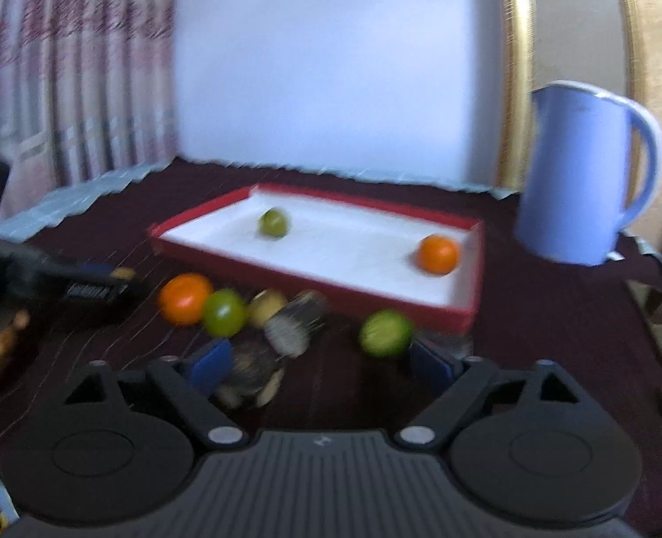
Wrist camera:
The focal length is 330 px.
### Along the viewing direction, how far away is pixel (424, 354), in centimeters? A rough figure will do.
12 centimeters

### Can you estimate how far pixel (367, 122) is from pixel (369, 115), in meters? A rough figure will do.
0.02 meters

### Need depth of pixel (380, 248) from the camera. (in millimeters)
357 millimeters

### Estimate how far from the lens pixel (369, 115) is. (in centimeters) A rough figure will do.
89 centimeters

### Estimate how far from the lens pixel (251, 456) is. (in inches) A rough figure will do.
2 inches

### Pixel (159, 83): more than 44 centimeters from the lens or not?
yes

